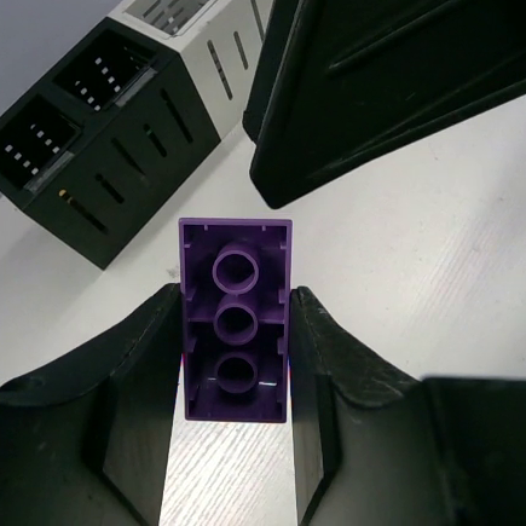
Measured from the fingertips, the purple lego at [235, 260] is 1.5 centimetres away.
